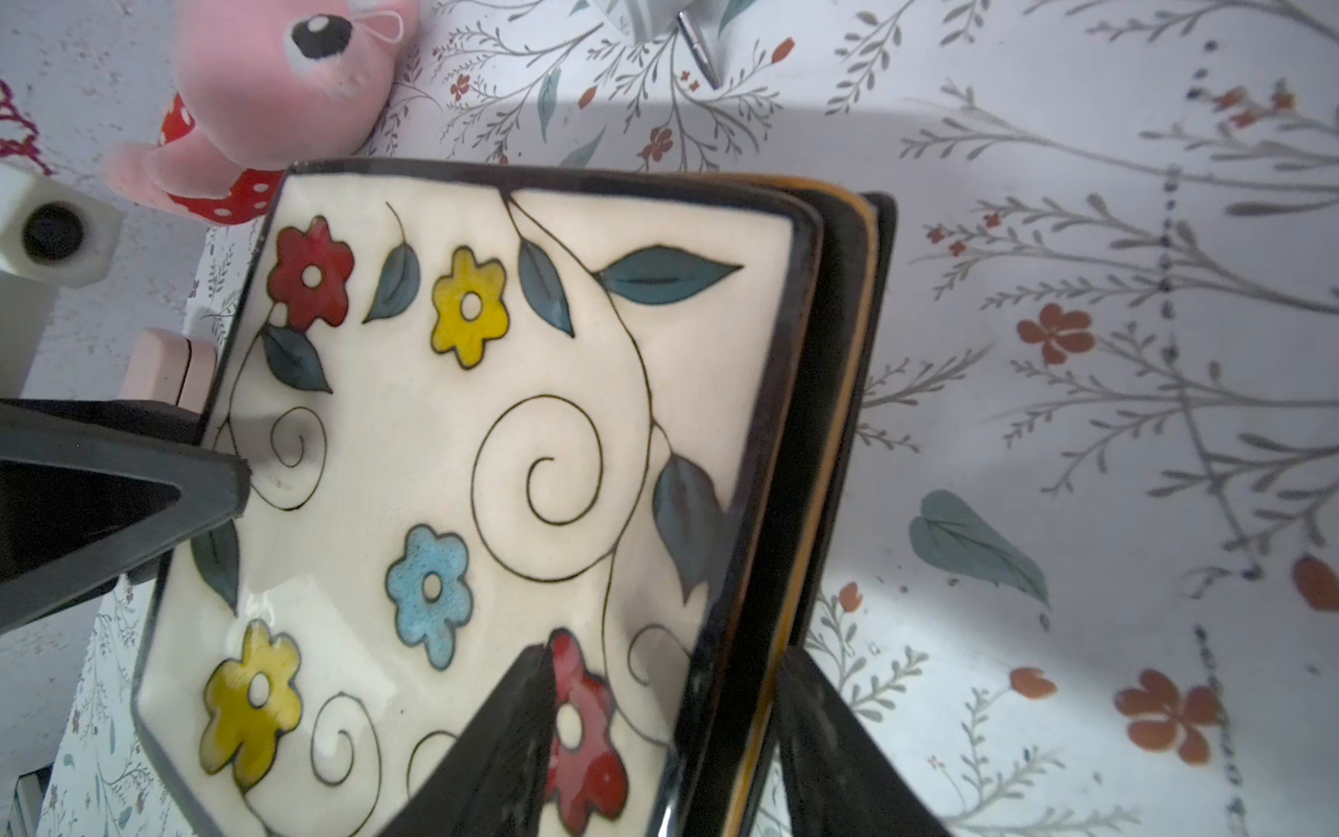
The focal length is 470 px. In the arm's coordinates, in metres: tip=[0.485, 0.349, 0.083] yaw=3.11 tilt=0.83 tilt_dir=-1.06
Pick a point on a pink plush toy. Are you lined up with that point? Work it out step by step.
Pink plush toy: pixel (286, 68)
Where the gripper would land, going straight down: (681, 661)
Gap right in the picture ~ -0.198 m
Gap up in the picture ~ 0.229 m
Picture right, in the arm's axes = (cos(yaw), sin(yaw)) = (cos(3.11), sin(3.11)) = (-1.000, 0.032)
Picture up, in the arm's axes = (-sin(yaw), cos(yaw)) = (-0.032, -1.000)
Move = gap right * picture right + gap up * picture up = -0.198 * (-1.000, 0.032) + 0.229 * (-0.032, -1.000) = (0.191, -0.235) m
Goal = tip + move = (0.485, 0.349) + (0.191, -0.235) = (0.676, 0.114) m
Distance to move = sqrt(0.191**2 + (-0.235)**2) = 0.303 m
Lined up (within 0.02 m)? 0.303 >= 0.02, so no
